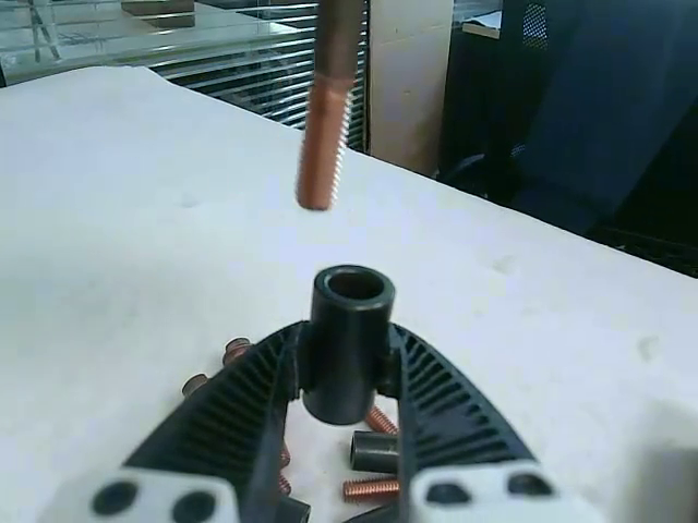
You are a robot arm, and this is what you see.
<question>How far away does the black sleeve sit from the point where this was shot (m)?</question>
<answer>0.116m</answer>
<question>How much is the width of the black sleeve (m)?</question>
<answer>0.020m</answer>
<question>Before I go further, how long is the black sleeve (m)?</question>
<answer>0.042m</answer>
